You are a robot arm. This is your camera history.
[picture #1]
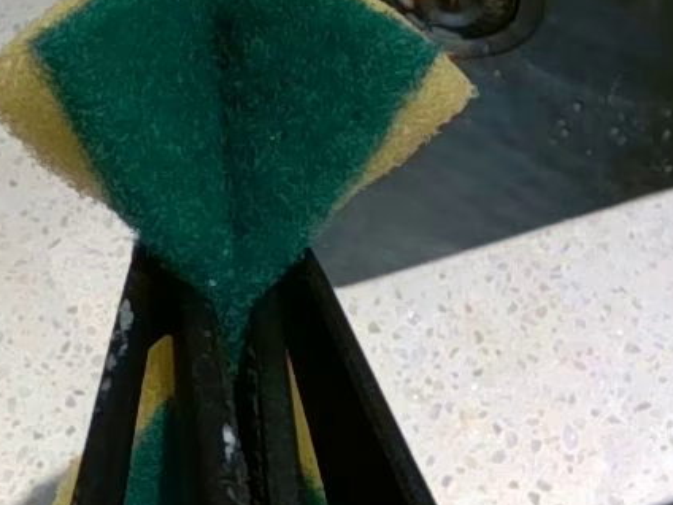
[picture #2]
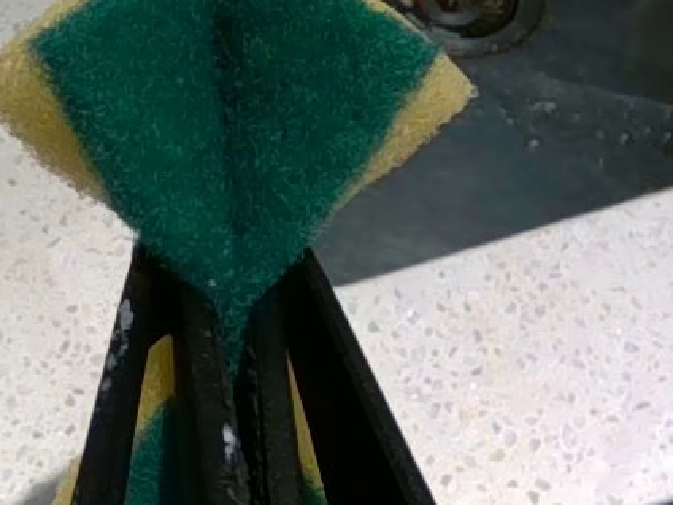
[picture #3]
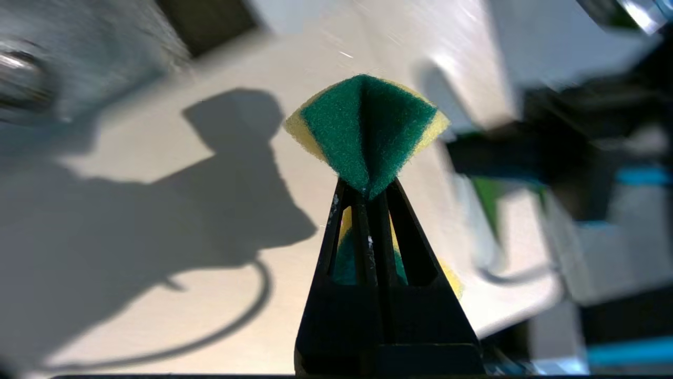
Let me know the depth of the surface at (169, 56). Looks like 605 mm.
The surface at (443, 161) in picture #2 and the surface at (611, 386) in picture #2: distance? Best guess: 314 mm.
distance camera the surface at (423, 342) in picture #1 Its depth is about 359 mm.
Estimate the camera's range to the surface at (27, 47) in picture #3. Looks like 489 mm.
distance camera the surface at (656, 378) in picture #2 Approximately 365 mm.
